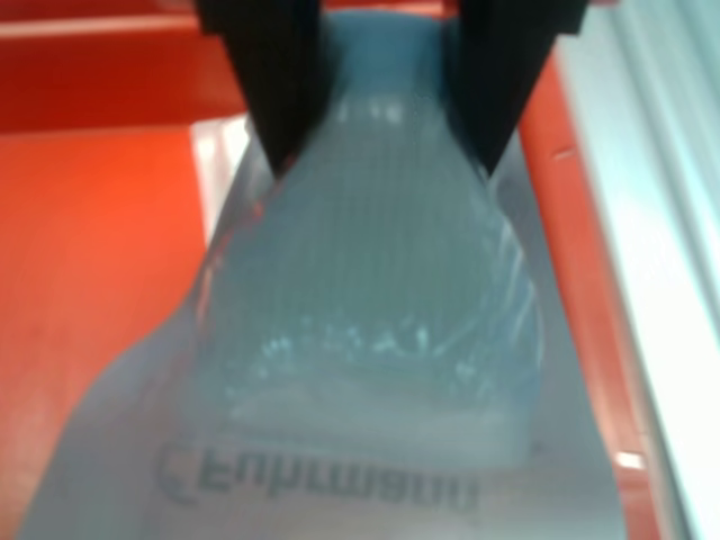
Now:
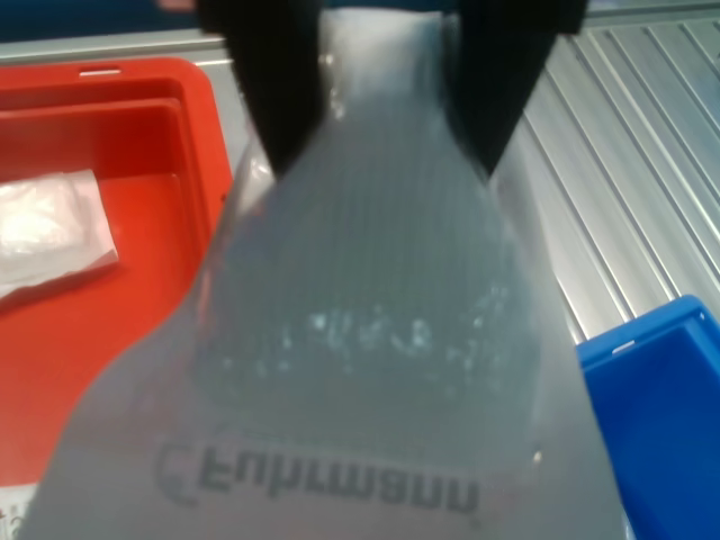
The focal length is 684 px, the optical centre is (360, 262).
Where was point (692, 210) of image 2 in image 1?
out of view
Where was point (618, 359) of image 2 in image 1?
out of view
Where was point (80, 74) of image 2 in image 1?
out of view
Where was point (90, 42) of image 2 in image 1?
out of view
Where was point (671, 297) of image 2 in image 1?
out of view
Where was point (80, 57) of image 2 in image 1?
out of view
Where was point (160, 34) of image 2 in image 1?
out of view
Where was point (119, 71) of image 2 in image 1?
out of view
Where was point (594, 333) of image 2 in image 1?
out of view
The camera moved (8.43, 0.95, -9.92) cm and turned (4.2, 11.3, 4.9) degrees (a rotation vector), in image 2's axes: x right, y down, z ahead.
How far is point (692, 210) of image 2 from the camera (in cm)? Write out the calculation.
In image 1: out of view, so can't triangulate
Depth by eye ≈ 50.4 cm
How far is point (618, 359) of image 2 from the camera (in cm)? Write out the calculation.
In image 1: out of view, so can't triangulate
Depth by eye ≈ 29.1 cm
